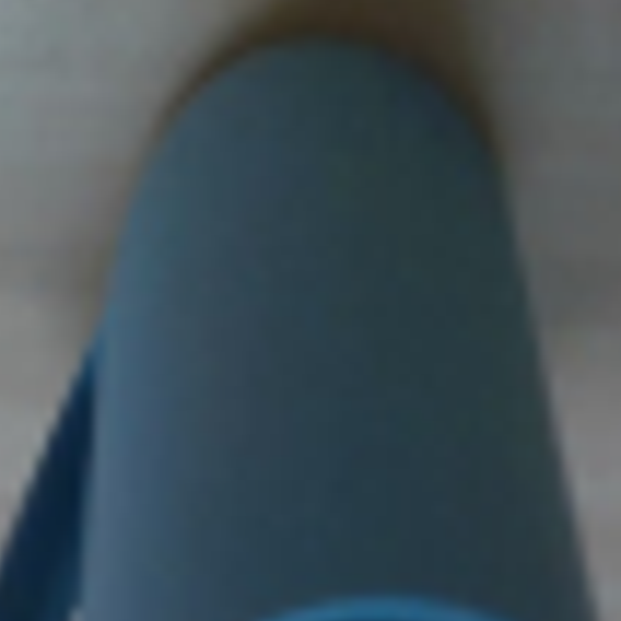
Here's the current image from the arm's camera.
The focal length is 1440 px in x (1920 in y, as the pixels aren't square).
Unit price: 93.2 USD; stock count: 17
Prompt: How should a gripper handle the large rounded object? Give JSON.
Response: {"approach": "move in slowly, as the view is blurry and close", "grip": "hold opposite sides evenly if it is free to move", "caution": "first check that it is not part of the gripper itself"}

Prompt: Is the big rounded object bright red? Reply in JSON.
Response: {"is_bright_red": false, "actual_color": "dark blue-grey"}

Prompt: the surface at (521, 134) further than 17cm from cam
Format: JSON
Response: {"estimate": true}

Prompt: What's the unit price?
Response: The unit price is 93.2 USD.

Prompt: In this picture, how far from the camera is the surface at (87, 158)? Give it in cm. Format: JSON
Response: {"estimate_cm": 25}

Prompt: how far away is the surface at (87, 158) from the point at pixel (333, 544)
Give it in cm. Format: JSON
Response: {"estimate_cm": 10}

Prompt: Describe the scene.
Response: A large, smooth, dark blue-grey object with a rounded top fills most of the blurry view. Brighter blue shows at the bottom edge and a dark blue piece at the lower left. The background is a plain, pale grey surface.

